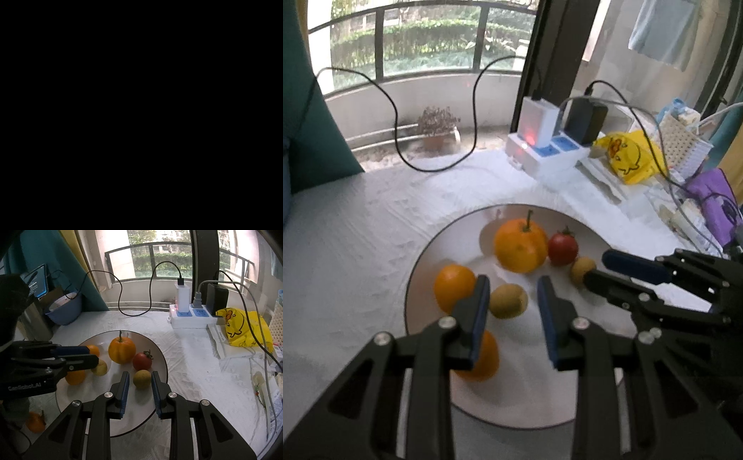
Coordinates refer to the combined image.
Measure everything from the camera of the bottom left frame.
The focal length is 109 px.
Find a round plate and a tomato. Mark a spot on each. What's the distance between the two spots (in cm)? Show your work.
Round plate: pixel (160, 357), depth ≈ 14.5 cm
Tomato: pixel (142, 361), depth ≈ 14.5 cm
Difference across the image ≈ 2.5 cm
Depth difference = 14.5 - 14.5 = 0.0 cm
Total distance = √(difference across the image² + depth difference²) = √(2.5² + 0.0²) = 2.5 cm
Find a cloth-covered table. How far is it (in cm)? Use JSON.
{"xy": [185, 354], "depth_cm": 17.3}
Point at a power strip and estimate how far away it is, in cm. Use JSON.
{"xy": [191, 318], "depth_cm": 20.3}
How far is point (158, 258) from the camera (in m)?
1.238
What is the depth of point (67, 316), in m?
0.291
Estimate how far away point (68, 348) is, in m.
0.127
